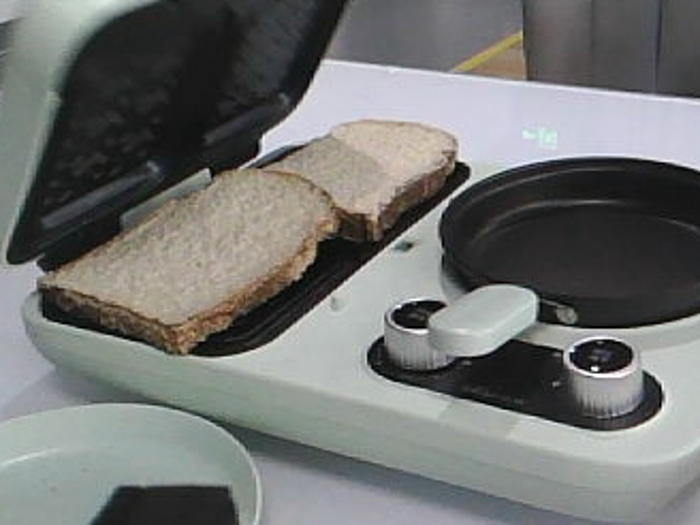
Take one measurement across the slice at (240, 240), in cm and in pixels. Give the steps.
Actual span ≈ 13.4 cm
Opposite edges: (99, 323), (322, 193)
Apparent span = √((322 − 99)² + (323 − 193)²) = 258 px
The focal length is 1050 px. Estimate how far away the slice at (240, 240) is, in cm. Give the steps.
Distance = focal length × actual span / apparent span = 1050 × 13.4 / 258 = 54.5 cm
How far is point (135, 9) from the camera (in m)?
0.425
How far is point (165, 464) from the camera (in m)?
0.488
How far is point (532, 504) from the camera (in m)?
0.426
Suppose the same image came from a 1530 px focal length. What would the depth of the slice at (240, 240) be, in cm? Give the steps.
Distance = focal length × actual span / apparent span = 1530 × 13.4 / 258 = 79.5 cm
